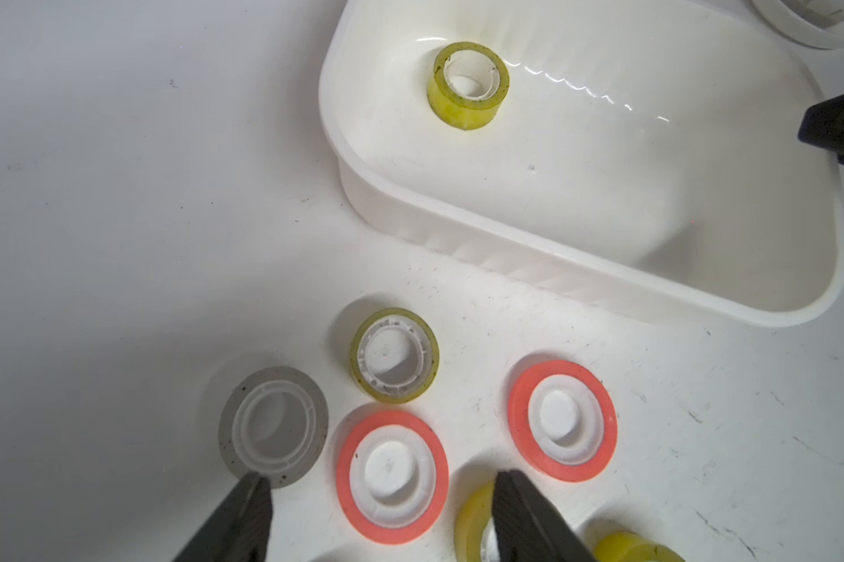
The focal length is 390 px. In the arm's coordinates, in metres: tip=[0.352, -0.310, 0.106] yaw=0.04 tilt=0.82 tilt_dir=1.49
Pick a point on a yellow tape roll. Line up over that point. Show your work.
Yellow tape roll: pixel (469, 68)
Spot straight below the gripper: (361, 454)
Offset right in the image ≈ 0.068 m
Offset up in the image ≈ 0.215 m
Image right, in the arm's axes = (cos(yaw), sin(yaw)) = (cos(0.04), sin(0.04)) = (0.999, 0.040)
Image up, in the arm's axes = (-sin(yaw), cos(yaw)) = (-0.040, 0.999)
Move = offset right × image right + offset up × image up = 0.068 × (0.999, 0.040) + 0.215 × (-0.040, 0.999) = (0.059, 0.218) m
Goal = tip + move = (0.352, -0.310) + (0.059, 0.218) = (0.411, -0.092) m
Distance to move = √(0.059² + 0.218²) = 0.226 m
Lined up before the move (within 0.02 m)? 0.226 ≥ 0.02, so no
